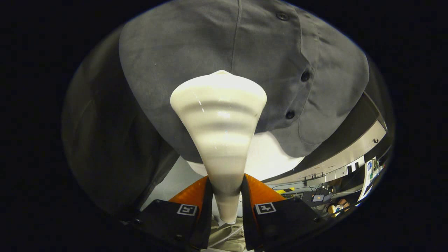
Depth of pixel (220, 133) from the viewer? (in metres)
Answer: 0.114 m.
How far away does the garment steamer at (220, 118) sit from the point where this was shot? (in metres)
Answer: 0.111 m.
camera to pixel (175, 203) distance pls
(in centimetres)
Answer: 6.4 cm.
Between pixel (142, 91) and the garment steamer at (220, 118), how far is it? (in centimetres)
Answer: 12.6 cm.
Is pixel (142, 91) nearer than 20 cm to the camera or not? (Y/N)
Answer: Y.
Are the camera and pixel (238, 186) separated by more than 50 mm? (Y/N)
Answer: Y.
